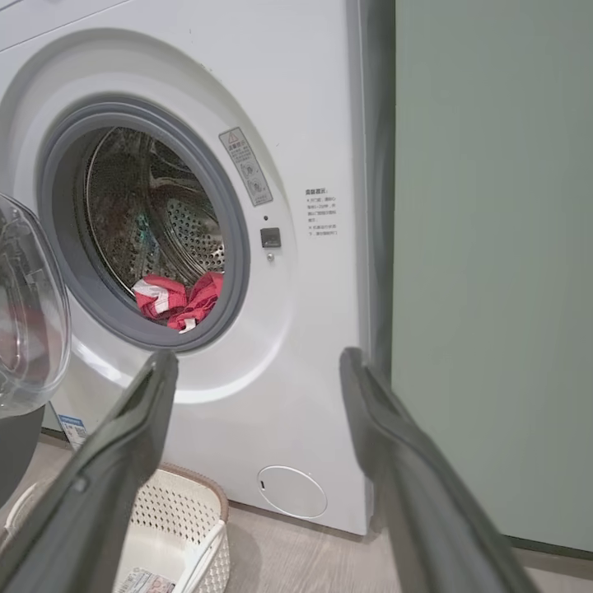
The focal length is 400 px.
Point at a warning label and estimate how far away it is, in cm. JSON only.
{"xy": [232, 138], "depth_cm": 44.1}
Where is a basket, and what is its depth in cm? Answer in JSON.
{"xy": [177, 548], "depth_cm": 68.6}
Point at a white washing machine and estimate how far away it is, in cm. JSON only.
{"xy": [177, 120], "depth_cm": 46.2}
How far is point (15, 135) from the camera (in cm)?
55.0
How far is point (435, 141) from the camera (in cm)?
36.6
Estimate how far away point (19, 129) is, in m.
0.543
